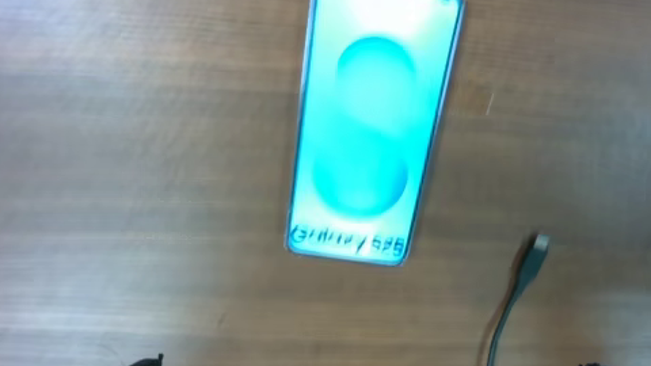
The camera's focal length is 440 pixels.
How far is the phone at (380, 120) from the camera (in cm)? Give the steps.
True size ~ 7.1 cm
Edge pixels: (301, 110), (436, 128)
Size in the image = sqrt((436 - 301)**2 + (128 - 110)**2) = 136 px
Distance = focal length * true size / size in the image = 440 * 7.1 / 136 = 23.0 cm
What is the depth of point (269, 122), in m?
0.228
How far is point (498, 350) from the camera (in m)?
0.300
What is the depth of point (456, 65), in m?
0.225
